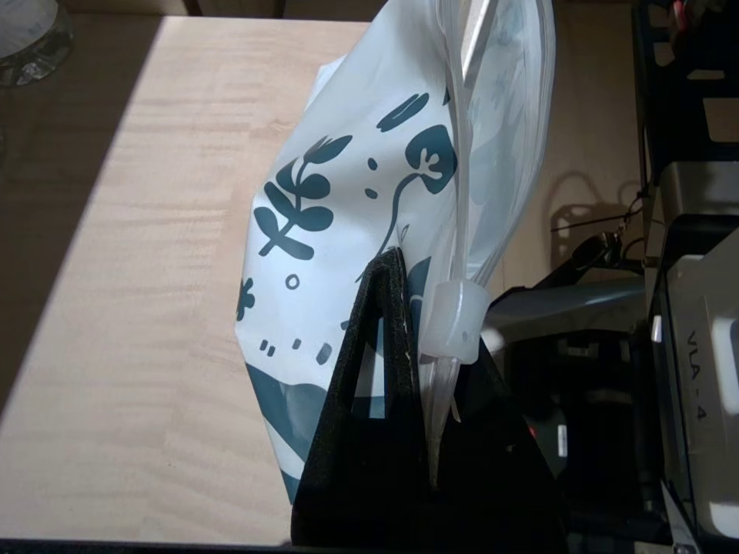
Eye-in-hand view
The depth of pixel (65, 111) is 29.0 centimetres.
From the lens, pixel (576, 98) is about 132.3 centimetres away.
Measured from the camera, the closer of pixel (234, 223) and pixel (55, 67) is pixel (234, 223).
The depth of pixel (61, 178) is 27.1 centimetres.
